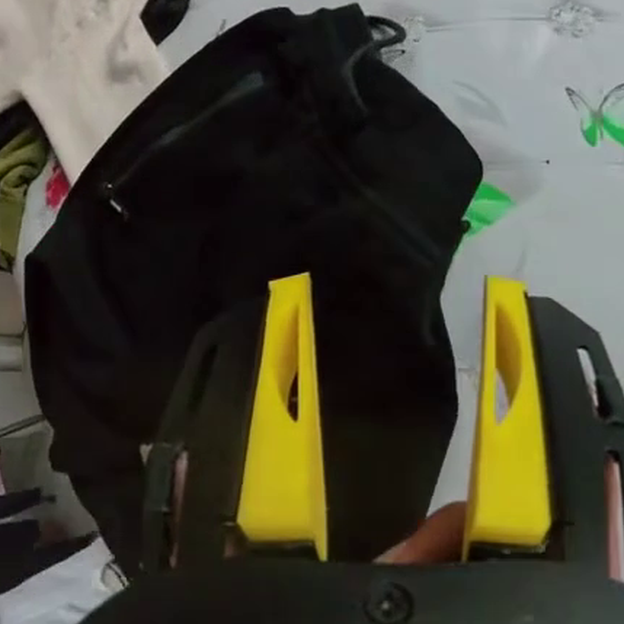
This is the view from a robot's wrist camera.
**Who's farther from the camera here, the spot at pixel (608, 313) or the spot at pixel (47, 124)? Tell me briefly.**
The spot at pixel (47, 124).

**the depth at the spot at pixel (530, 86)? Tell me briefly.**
Somewhere near 18.4 cm.

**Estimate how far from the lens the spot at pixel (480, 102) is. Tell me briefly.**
Depth: 19.7 cm.

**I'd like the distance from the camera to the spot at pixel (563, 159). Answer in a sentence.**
Its depth is about 17.3 cm.

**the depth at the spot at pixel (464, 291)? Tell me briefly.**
Depth: 19.5 cm.

